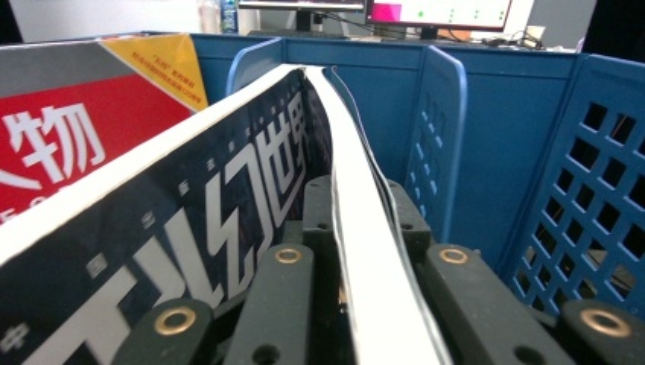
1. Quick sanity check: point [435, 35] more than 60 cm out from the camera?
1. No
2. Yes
2. Yes
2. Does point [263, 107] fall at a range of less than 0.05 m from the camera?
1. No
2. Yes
1. No
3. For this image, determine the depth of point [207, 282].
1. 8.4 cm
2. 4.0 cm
1. 8.4 cm
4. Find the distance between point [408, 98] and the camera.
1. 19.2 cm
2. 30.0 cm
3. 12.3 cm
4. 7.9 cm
1. 19.2 cm
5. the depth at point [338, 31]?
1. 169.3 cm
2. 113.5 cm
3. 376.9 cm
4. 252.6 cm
1. 169.3 cm
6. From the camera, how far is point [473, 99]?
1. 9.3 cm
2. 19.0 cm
2. 19.0 cm
